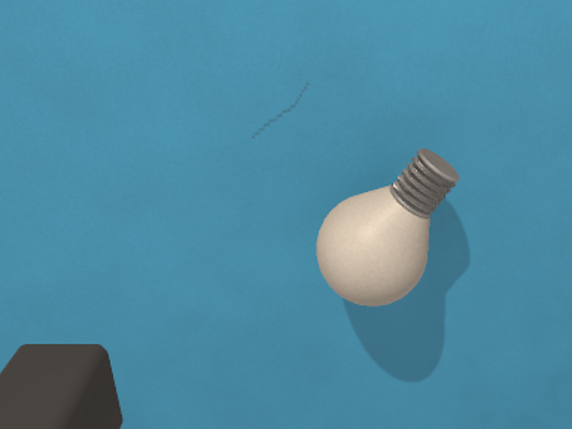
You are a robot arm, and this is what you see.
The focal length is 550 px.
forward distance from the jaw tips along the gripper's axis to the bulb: 2 inches
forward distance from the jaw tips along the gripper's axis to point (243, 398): 3 inches
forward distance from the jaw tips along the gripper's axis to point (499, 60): 3 inches
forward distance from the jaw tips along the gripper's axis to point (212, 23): 3 inches
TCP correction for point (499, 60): 1 inch right / 1 inch up
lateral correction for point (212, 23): left
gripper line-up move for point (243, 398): 2 inches left / 3 inches down
